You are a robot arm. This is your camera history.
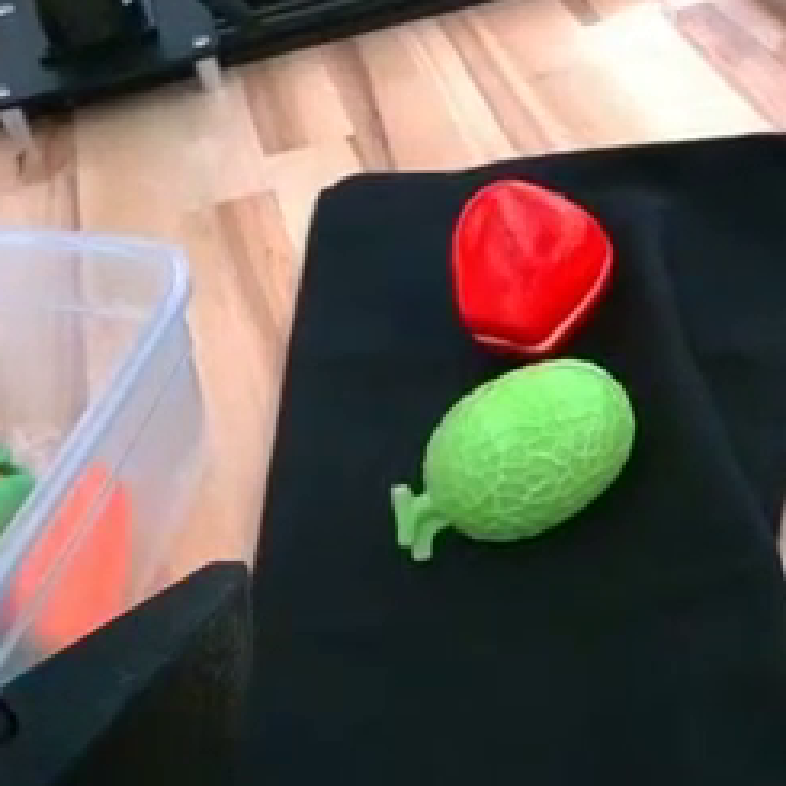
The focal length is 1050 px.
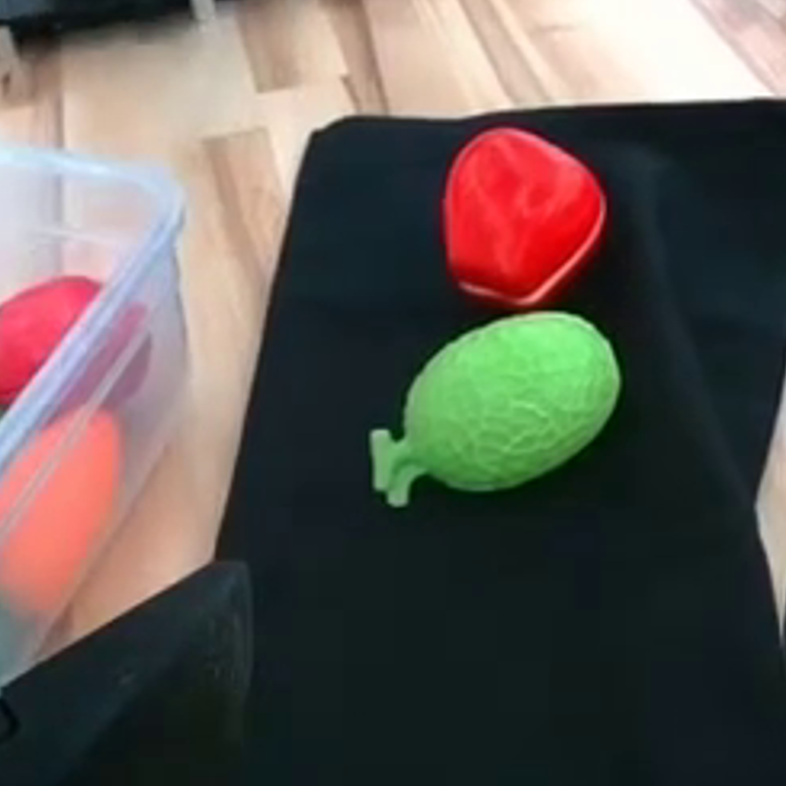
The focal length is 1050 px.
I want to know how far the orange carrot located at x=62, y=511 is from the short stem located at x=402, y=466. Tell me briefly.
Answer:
roughly 9.8 centimeters
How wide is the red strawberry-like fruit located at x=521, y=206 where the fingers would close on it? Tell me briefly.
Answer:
The red strawberry-like fruit located at x=521, y=206: about 5.8 centimeters.
